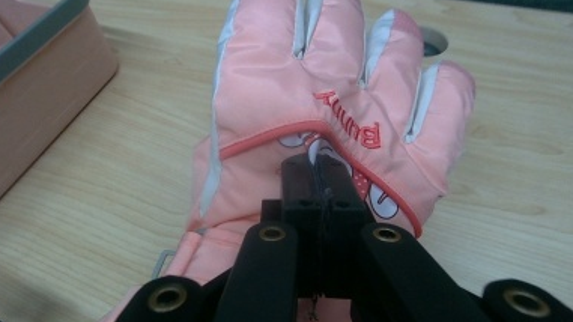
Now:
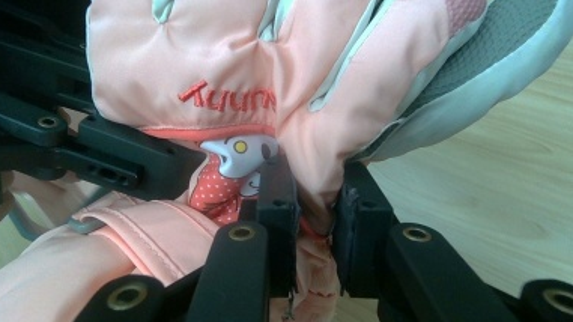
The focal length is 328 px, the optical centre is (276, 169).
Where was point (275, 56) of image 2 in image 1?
moved
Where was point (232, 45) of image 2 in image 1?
moved
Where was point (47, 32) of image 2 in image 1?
out of view
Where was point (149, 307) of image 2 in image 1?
on the gripper
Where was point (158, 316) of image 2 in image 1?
on the gripper
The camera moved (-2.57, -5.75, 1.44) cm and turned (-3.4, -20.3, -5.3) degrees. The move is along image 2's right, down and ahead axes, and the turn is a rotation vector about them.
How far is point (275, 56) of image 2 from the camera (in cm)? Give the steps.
In image 1: it moved, so can't triangulate
Estimated depth ~ 8.5 cm
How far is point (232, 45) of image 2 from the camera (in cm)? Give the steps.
In image 1: it moved, so can't triangulate
Estimated depth ~ 8.5 cm
